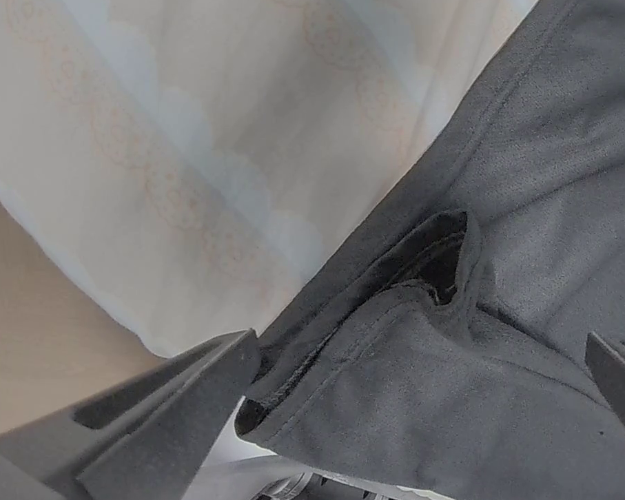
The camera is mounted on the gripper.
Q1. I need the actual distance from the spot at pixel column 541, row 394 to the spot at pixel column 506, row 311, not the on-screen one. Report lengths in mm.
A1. ~65 mm

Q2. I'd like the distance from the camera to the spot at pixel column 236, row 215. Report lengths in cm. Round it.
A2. ~13 cm

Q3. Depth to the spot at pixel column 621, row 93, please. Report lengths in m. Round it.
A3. ~0.13 m

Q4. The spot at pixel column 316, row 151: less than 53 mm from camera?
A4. no

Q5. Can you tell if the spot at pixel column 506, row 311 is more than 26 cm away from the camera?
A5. no

